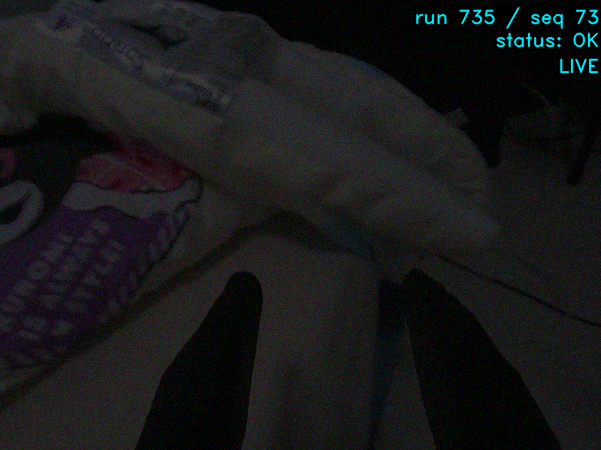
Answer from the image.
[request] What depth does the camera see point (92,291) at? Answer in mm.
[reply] ~229 millimetres
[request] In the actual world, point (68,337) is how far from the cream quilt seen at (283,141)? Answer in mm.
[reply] ~175 millimetres
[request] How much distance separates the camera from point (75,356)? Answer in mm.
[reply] ~240 millimetres
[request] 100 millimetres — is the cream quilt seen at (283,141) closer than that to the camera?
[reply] nope
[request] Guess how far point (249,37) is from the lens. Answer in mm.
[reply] ~261 millimetres
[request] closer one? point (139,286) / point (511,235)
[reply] point (139,286)
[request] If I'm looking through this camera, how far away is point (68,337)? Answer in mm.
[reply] ~229 millimetres
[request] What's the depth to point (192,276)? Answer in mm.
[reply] ~273 millimetres
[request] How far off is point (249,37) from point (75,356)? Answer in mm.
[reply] ~237 millimetres
